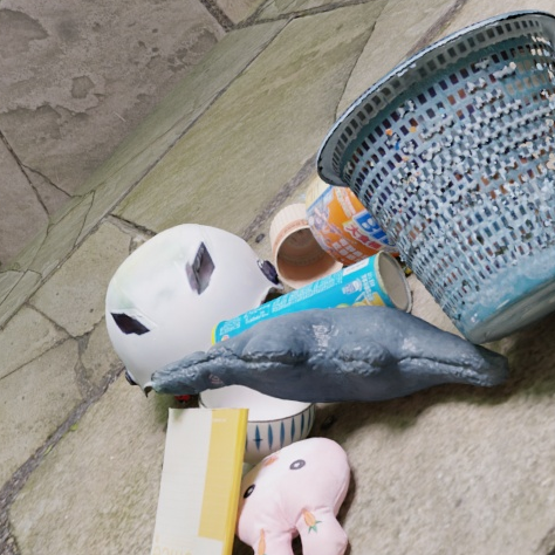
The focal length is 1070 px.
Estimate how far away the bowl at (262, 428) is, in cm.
106.5
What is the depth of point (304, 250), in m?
1.274
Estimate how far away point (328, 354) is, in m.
0.944
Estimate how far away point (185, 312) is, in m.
1.246
